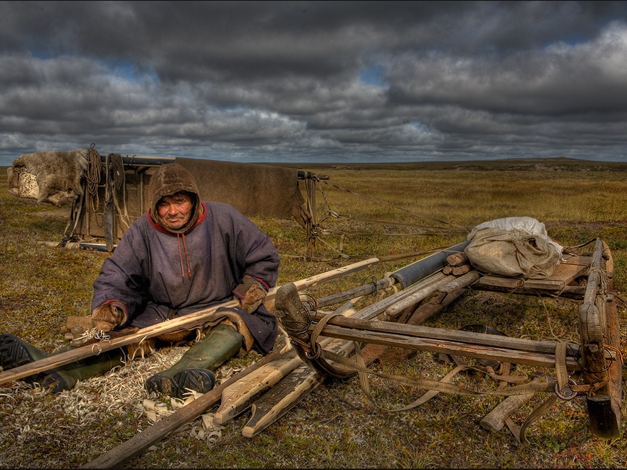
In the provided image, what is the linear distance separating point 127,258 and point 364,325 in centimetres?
243

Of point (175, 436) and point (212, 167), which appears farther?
point (212, 167)

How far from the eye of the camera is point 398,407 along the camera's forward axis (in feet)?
12.3

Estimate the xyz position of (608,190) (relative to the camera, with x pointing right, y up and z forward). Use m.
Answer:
(19.35, 2.89, 30.41)

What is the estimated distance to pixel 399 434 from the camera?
338 centimetres

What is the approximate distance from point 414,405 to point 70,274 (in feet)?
22.6

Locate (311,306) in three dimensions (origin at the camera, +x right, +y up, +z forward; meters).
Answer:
(-0.01, -0.49, 3.16)

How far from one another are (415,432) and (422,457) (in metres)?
0.31

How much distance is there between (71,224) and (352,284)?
7.57m

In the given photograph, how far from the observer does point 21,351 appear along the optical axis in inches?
135

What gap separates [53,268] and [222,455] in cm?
696

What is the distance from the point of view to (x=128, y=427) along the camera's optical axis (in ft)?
11.0

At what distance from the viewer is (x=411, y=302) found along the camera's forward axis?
4147 millimetres

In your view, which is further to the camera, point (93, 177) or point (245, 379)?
point (93, 177)

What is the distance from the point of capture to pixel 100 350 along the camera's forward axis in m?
3.55

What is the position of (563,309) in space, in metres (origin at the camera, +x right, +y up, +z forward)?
(3.56, -1.06, 6.60)

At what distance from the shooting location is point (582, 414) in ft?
12.3

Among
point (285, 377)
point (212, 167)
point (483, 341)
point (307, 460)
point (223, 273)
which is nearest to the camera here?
point (483, 341)

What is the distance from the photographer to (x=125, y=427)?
338 cm

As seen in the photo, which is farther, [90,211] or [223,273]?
[90,211]

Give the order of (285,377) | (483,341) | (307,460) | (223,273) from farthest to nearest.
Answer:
(223,273) > (285,377) > (307,460) > (483,341)

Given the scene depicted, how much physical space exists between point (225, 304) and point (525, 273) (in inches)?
128

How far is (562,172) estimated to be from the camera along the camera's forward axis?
64.4 m
